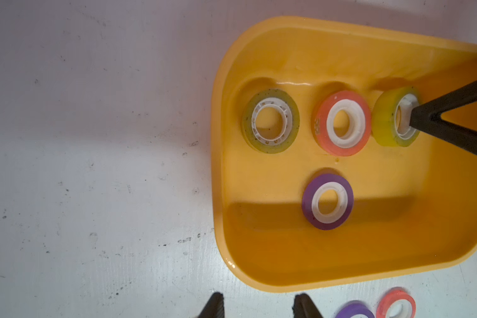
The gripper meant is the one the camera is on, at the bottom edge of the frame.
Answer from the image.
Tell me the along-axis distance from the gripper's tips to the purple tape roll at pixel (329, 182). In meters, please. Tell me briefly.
Something like 0.125 m.
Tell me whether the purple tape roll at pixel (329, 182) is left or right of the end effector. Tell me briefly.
Right.
